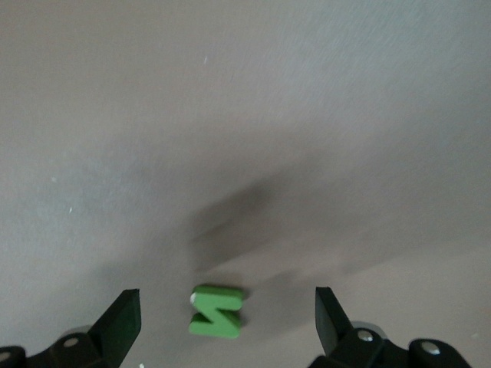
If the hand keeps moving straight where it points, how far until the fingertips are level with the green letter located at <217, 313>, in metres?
0.014
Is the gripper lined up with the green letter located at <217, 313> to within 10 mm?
No
